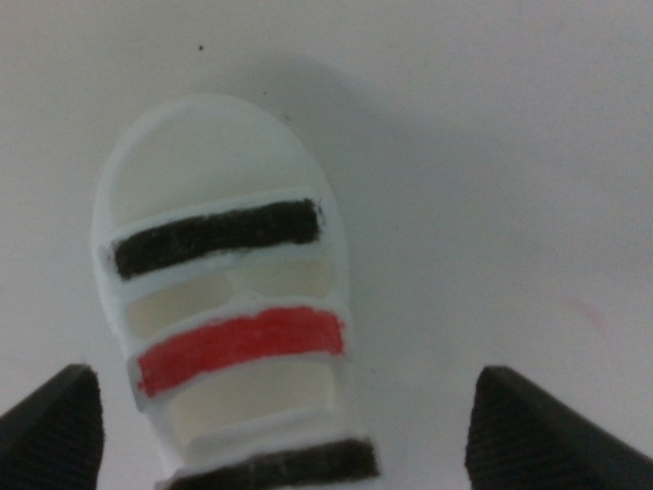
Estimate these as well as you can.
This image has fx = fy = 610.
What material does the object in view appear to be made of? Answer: It appears to be made of moulded plastic.
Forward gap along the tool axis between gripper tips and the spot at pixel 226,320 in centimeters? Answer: 1.0
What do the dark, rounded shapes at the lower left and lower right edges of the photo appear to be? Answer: Gripper fingers
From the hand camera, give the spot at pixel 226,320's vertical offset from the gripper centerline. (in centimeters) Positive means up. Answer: +1.3
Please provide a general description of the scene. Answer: A pale object with a rounded end and raised crossbars, coloured black and red, lies on a plain whitish surface. Two dark, blurred shapes, likely the fingers of a gripper, enter from the lower left and lower right. The lighting is dim and soft, and a faint shadow falls beside the object.
